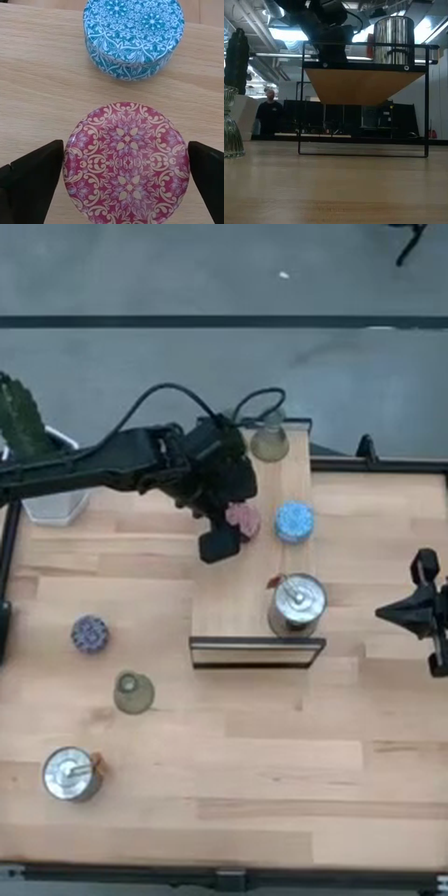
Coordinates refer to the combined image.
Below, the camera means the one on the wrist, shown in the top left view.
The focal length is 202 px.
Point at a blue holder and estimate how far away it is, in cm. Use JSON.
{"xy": [133, 34], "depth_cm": 11.8}
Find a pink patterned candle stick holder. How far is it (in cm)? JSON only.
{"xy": [126, 171], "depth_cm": 9.6}
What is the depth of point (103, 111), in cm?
10.2
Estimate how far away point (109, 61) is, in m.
0.123
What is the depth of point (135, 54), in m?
0.115
